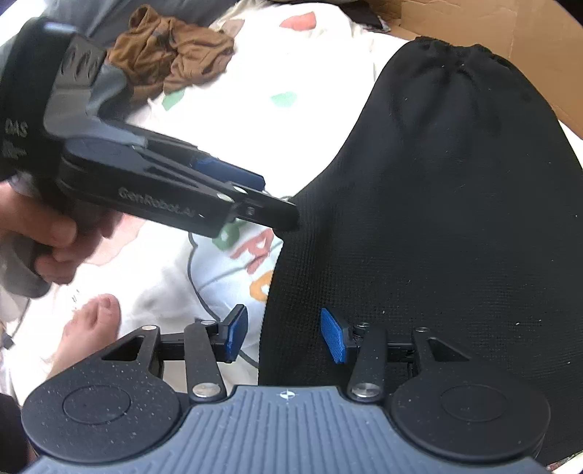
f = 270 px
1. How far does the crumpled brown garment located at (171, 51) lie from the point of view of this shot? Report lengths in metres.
0.377 metres
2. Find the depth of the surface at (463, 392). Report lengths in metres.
0.050 metres
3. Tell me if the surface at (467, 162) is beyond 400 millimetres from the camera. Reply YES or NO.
NO
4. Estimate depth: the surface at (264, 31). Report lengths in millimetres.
376 millimetres
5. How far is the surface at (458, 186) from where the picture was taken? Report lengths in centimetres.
19.1 centimetres
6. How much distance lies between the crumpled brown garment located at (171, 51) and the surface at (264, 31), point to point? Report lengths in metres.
0.180 metres
